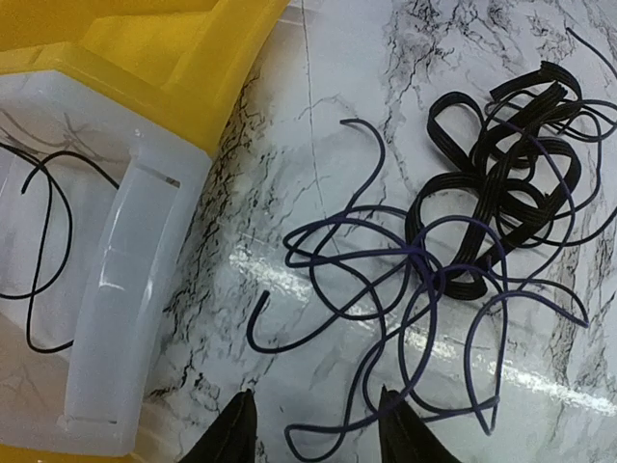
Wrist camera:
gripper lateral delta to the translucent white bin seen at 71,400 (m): left 0.08
